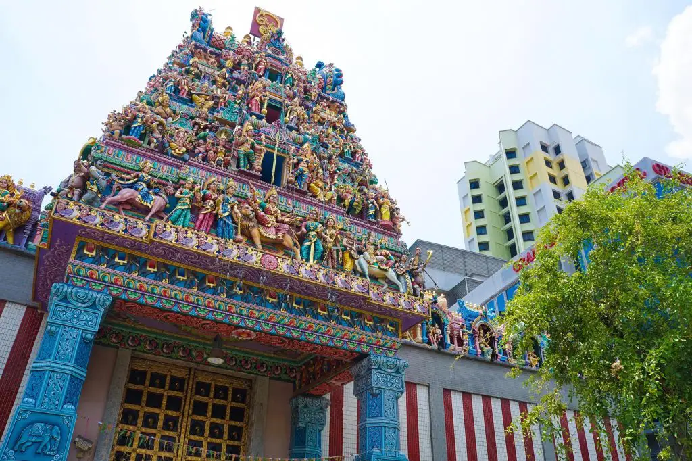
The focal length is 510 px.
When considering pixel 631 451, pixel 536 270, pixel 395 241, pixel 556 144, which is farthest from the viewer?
pixel 556 144

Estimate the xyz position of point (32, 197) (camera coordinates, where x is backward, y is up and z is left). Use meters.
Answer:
(-12.16, 0.78, 7.49)

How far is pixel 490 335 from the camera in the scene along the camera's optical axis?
16266 mm

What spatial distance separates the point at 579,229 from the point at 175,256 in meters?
8.49

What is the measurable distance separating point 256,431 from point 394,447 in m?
3.66

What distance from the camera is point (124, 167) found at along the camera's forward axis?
12.0 metres

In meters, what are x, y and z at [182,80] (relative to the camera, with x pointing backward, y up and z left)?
(-15.48, 4.57, 4.98)

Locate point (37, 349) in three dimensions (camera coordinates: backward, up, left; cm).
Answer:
(-1067, -248, 646)

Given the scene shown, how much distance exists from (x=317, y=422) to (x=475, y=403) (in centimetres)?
527

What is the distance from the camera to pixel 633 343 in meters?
9.67

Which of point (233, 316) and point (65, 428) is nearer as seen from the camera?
point (65, 428)

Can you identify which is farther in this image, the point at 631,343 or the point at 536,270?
the point at 536,270

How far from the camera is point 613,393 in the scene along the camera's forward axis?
9945 mm

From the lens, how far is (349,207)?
15.0 m

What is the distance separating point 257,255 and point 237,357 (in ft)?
12.2

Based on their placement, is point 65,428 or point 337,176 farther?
point 337,176

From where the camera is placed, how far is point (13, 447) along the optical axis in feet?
24.0

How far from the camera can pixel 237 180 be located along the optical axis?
529 inches

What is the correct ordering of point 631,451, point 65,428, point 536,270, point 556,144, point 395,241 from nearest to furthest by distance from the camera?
point 65,428
point 631,451
point 536,270
point 395,241
point 556,144

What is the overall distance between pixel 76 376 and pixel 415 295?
798cm

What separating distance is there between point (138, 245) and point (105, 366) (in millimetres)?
3679

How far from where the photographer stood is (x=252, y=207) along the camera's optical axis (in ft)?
40.1

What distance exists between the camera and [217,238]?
9.84 meters
